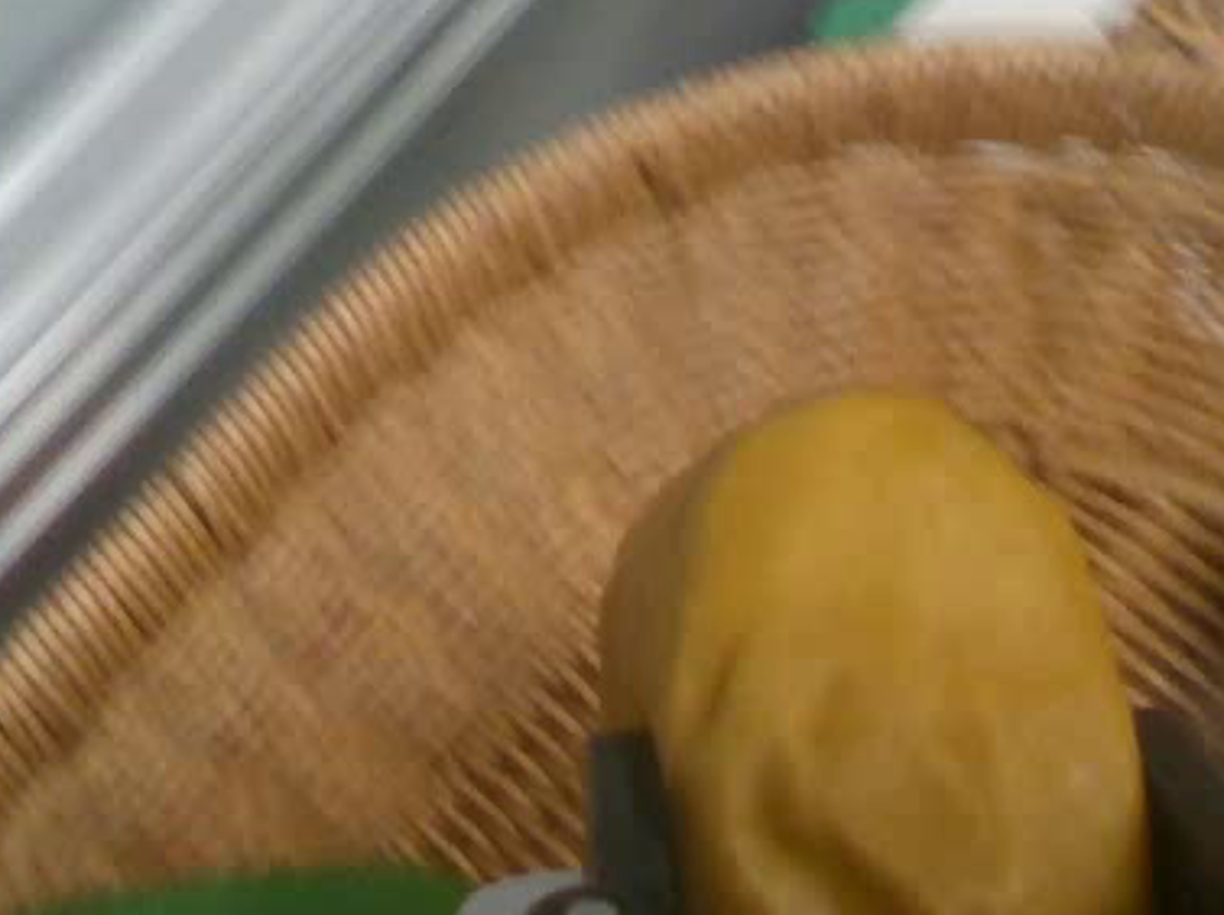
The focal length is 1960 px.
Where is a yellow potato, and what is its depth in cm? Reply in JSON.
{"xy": [894, 747], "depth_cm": 16.3}
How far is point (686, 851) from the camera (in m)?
0.167
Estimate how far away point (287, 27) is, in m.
0.519
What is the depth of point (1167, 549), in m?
0.346
